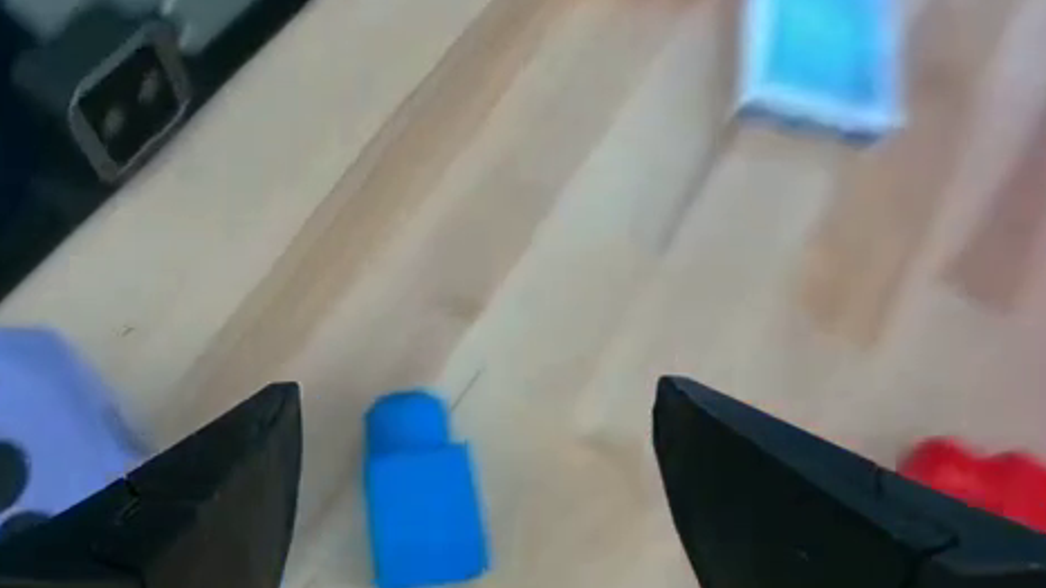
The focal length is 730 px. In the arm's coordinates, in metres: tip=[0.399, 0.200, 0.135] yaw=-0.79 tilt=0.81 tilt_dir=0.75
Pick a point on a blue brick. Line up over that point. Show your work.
Blue brick: at (427, 492)
Spot straight below the gripper: (447, 533)
Offset right in the image ≈ -0.006 m
Offset up in the image ≈ 0.012 m
Image right, in the arm's axes = (cos(yaw), sin(yaw)) = (cos(-0.79), sin(-0.79)) = (0.704, -0.710)
Image up, in the arm's axes = (-sin(yaw), cos(yaw)) = (0.710, 0.704)
Move = offset right × image right + offset up × image up = -0.006 × (0.704, -0.710) + 0.012 × (0.710, 0.704) = (0.004, 0.013) m
New position = tip + move = (0.399, 0.200) + (0.004, 0.013) = (0.403, 0.213) m
Distance to move = √(0.004² + 0.013²) = 0.014 m
Lined up to begin with (within 0.02 m)? 0.014 < 0.02, so yes
